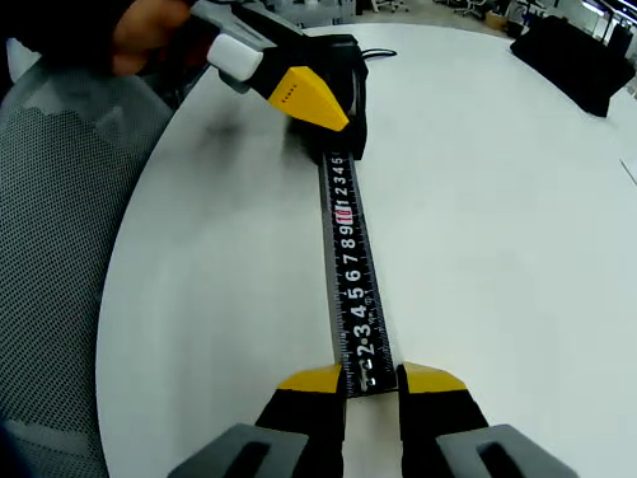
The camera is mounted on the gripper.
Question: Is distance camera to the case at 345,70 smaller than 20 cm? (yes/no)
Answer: yes

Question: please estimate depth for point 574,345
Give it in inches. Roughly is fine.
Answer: 4 in

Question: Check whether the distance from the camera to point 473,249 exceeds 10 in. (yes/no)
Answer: no

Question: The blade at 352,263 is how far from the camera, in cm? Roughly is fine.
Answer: 14 cm

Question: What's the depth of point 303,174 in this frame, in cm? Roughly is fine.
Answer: 20 cm

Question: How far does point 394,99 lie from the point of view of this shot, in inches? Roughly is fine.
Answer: 9 in

